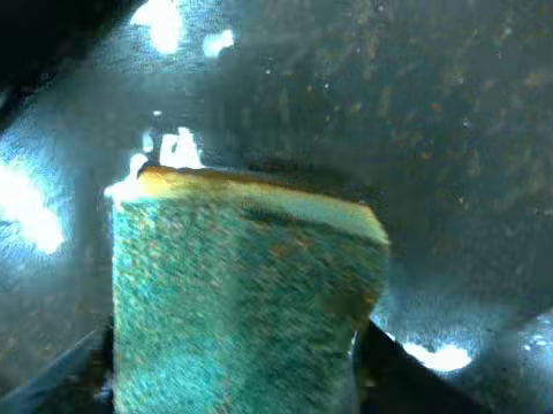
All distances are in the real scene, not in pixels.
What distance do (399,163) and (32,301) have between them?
11.1 centimetres

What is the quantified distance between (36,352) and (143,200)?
0.255 feet

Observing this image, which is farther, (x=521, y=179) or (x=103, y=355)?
(x=521, y=179)

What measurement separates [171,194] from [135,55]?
0.039m

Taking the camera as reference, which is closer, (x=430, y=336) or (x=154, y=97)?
(x=154, y=97)

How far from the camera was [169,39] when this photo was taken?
0.086 meters

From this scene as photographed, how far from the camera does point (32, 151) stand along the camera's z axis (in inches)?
3.58

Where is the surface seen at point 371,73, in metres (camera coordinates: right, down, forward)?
(0.023, -0.032, 0.093)

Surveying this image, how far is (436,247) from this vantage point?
10.8 cm

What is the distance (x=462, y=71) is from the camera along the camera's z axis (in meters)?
0.094

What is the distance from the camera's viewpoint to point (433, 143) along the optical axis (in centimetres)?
9.9

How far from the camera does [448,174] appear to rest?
10.2cm

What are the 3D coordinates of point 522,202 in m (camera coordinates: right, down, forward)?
(0.065, -0.001, 0.106)

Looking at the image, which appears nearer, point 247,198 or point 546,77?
point 247,198

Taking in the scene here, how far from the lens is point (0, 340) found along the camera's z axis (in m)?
0.107

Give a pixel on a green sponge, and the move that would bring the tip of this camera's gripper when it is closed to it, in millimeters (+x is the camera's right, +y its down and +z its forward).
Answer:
[241,289], offset (3, -17, -18)

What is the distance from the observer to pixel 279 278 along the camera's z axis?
0.253 feet
